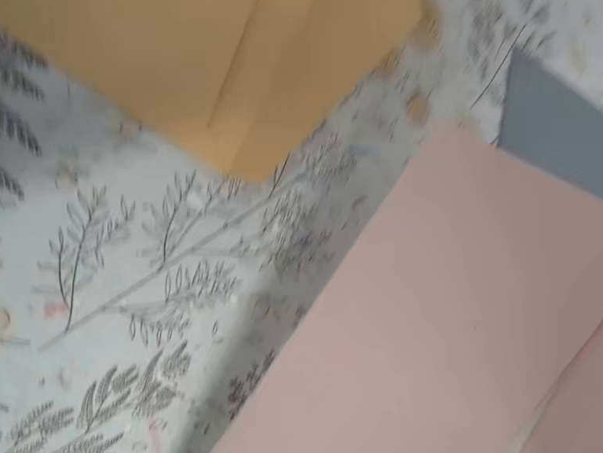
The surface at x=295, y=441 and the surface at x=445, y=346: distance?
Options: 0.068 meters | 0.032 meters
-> 0.068 meters
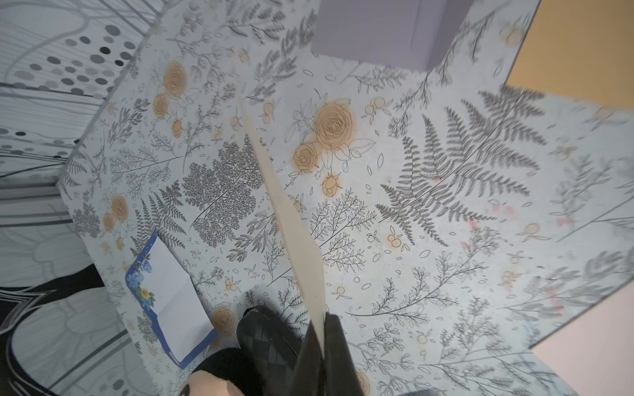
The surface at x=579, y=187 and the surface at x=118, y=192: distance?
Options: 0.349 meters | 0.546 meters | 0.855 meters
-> 0.546 meters
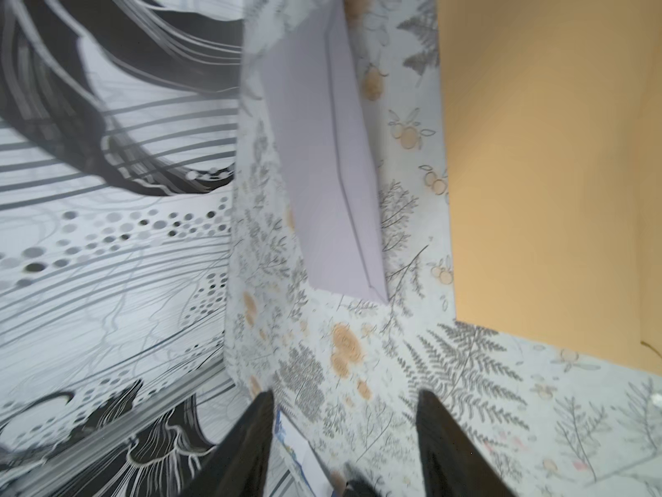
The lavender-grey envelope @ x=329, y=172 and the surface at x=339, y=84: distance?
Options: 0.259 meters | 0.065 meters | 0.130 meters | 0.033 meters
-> 0.065 meters
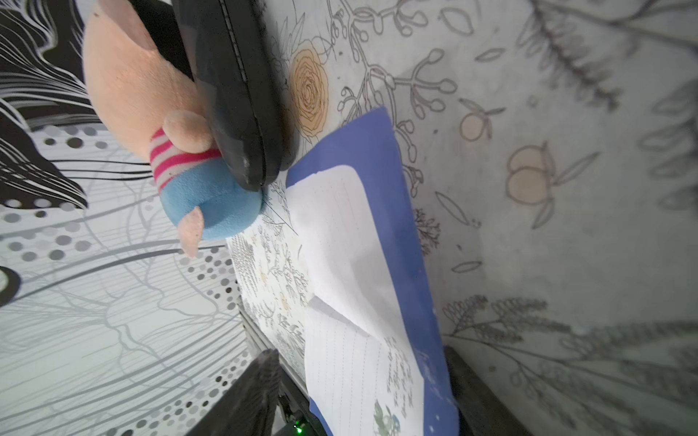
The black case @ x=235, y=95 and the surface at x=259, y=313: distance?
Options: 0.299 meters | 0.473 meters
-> 0.299 meters
